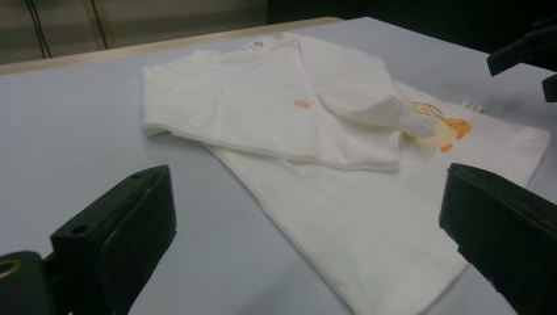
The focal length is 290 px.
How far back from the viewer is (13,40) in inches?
41.88

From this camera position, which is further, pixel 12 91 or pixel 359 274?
pixel 12 91

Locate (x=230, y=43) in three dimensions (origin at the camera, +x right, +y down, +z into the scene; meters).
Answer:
(-0.074, -0.174, 0.434)

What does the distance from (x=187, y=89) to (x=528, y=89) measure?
17.74 inches

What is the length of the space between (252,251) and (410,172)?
0.145m

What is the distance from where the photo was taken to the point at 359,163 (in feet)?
0.744

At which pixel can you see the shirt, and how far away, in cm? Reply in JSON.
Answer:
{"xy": [315, 143], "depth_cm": 24.3}

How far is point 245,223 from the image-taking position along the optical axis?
0.595ft

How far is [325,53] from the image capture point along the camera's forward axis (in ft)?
1.395

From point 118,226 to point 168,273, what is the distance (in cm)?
10.5

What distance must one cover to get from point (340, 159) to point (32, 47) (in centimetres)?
140.8

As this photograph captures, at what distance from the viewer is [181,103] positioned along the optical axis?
273mm

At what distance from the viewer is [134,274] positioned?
2.68 inches

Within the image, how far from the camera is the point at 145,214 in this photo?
0.072 metres

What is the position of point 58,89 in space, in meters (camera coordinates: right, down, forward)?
(-0.228, -0.070, 0.291)

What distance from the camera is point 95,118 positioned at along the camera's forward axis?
257 millimetres

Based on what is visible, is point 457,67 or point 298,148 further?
point 457,67

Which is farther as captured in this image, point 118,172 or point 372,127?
point 372,127
